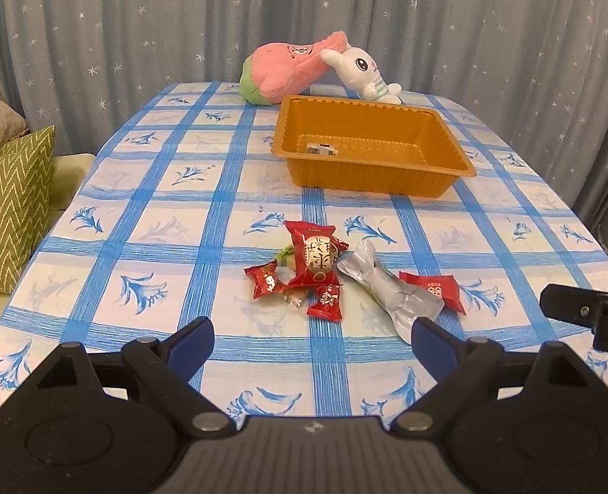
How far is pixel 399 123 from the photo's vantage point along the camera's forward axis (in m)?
0.562

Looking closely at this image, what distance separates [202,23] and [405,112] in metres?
0.598

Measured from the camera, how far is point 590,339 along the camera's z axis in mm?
285

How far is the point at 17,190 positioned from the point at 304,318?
2.657 feet

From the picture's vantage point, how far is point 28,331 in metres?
0.255

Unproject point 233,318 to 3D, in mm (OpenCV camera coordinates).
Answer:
(-63, 64, 302)

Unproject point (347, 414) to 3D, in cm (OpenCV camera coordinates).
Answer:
(3.2, 12.7, 24.1)

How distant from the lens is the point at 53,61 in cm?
76.7

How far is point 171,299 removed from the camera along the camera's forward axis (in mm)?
311

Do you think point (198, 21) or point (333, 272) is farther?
point (198, 21)

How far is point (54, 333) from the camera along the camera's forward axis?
0.856ft

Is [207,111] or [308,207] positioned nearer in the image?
[308,207]

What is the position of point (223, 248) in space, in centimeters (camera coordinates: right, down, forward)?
(-8.6, 0.1, 36.9)

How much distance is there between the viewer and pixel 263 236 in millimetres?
388

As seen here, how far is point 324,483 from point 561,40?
133.8 cm

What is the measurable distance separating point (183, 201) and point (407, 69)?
72.7 centimetres

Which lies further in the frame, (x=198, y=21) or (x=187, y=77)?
(x=187, y=77)

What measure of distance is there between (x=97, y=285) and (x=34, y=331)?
0.086m

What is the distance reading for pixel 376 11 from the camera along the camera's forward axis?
2.482 feet

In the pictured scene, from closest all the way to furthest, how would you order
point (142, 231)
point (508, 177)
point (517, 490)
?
1. point (517, 490)
2. point (142, 231)
3. point (508, 177)

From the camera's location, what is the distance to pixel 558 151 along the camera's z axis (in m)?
1.022

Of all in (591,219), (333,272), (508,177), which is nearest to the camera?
(333,272)

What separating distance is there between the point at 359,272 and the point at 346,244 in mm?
48
